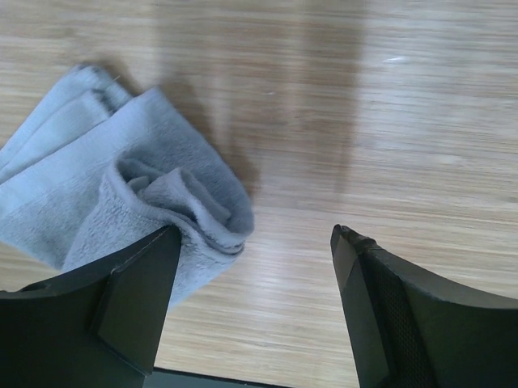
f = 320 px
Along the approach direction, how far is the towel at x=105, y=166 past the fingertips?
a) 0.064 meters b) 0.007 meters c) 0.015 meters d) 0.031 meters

d)

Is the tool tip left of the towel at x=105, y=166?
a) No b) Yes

a)

